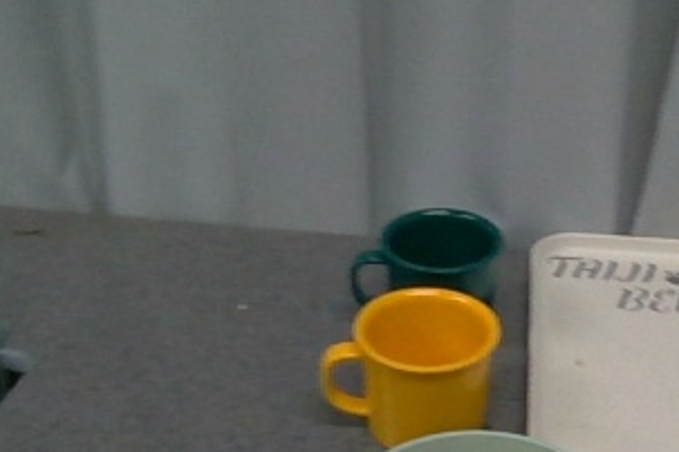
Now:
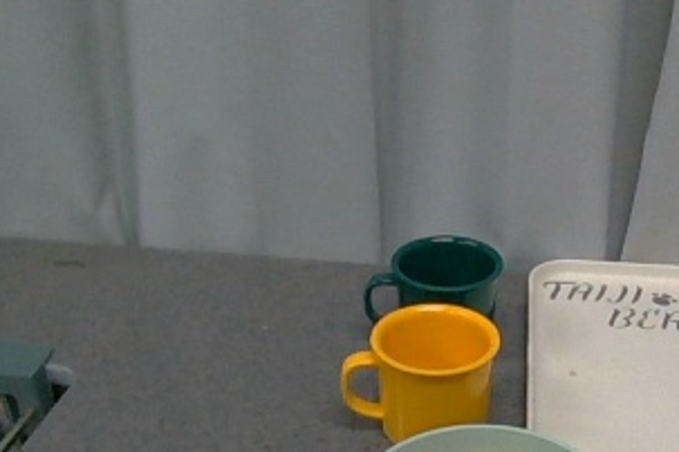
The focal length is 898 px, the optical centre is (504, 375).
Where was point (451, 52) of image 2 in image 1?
[448, 3]
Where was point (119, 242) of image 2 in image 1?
[86, 209]
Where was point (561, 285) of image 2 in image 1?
[566, 261]
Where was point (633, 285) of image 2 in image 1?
[645, 262]
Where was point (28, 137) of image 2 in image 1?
out of view
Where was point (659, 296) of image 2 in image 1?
[674, 275]
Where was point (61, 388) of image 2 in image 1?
[16, 375]
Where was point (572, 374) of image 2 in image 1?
[578, 364]
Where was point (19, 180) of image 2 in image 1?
out of view
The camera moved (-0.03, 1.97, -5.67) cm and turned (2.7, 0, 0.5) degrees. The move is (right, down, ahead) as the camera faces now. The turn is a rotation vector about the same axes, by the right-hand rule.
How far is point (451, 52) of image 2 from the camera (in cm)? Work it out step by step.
Match in image 1: (448, 3)
Lens distortion: small
With the camera's turn undone = (448, 3) rotated by (-2.7, 0, -0.5) degrees = (446, 52)
Disparity in x = 446 - 451 = -5 px, too small to triangulate
Depth ≈ 65.6 cm
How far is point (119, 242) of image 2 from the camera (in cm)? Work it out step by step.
Match in image 1: (86, 209)
Lens distortion: small
With the camera's turn undone = (86, 209) rotated by (-2.7, 0, -0.5) degrees = (88, 256)
Disparity in x = 88 - 119 = -31 px
Pixels from centre = 88 - 504 = -416 px
Depth = (focal length * move right - pixels from centre * move ahead) / disparity = (898 * (-0.03) - (-416) * (-5.67)) / (-31) = (-26.94 - 2358.72) / (-31) = -2385.66 / (-31) = 77.0 cm
